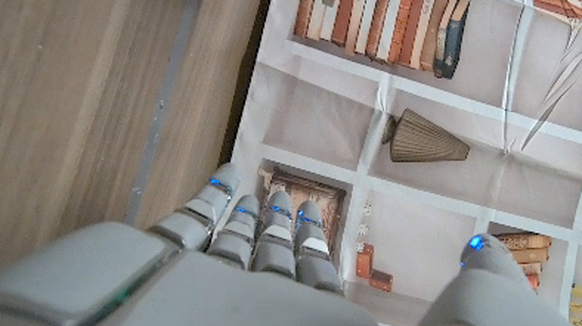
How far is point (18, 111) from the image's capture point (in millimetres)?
145

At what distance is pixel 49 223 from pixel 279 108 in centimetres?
33.6

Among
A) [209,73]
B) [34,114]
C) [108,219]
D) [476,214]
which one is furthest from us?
[476,214]

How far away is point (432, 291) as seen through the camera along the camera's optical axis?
449 mm

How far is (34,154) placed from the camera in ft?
0.516

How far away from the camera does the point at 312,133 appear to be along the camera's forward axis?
0.481m

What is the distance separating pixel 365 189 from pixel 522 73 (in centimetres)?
30.6

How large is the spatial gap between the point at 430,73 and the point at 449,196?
17.9 cm

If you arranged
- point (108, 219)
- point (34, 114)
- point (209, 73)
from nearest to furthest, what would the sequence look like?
point (34, 114), point (108, 219), point (209, 73)

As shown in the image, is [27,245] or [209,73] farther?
[209,73]

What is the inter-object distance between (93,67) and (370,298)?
1.298 feet

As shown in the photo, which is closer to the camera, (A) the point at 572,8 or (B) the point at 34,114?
(B) the point at 34,114

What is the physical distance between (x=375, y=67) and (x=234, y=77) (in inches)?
8.13

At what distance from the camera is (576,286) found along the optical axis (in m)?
0.454

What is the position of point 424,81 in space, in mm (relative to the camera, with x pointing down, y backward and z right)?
(-114, -492, 206)

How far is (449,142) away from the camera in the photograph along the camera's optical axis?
476 millimetres

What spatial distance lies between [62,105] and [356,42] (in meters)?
0.413

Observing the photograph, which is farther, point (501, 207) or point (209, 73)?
point (501, 207)

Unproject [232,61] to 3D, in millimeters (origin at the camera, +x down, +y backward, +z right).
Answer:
(-118, -440, -71)

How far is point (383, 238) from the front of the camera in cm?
46.7

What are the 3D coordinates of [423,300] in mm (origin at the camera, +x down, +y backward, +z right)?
(183, -441, 192)

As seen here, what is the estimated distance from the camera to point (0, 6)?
0.130 meters

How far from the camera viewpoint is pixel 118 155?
223 millimetres
